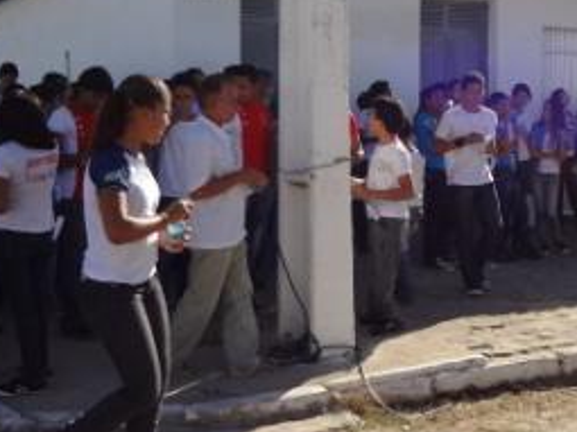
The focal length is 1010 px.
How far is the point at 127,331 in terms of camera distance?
13.2ft

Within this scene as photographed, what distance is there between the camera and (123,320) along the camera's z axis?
4.02m

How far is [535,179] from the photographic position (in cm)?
972

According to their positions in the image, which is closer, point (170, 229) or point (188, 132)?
point (170, 229)

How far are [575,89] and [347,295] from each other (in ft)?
21.8

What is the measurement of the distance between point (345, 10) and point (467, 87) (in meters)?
2.20

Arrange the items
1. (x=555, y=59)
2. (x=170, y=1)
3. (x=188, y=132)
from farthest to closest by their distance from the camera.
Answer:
(x=555, y=59), (x=170, y=1), (x=188, y=132)

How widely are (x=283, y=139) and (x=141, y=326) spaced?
94.8 inches

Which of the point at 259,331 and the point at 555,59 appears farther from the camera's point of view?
the point at 555,59

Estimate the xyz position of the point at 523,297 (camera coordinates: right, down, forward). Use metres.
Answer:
(1.86, 0.65, 7.90)

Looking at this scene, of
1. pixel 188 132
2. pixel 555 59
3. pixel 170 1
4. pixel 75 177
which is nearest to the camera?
pixel 188 132

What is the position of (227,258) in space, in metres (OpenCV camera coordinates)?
(-0.33, 0.24, 5.67)

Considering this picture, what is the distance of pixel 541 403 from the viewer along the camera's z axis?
5.73m

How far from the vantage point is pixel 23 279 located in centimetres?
578

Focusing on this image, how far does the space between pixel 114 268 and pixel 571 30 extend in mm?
8839

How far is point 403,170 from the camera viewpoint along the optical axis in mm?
6530

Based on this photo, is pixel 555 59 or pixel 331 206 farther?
pixel 555 59

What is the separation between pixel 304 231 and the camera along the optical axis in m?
6.13

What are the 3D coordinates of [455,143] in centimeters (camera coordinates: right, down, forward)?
(131, -57, 782)

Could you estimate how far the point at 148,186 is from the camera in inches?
165

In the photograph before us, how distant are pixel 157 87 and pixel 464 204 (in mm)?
4242

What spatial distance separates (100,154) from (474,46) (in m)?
7.64

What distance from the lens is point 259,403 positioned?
543 cm
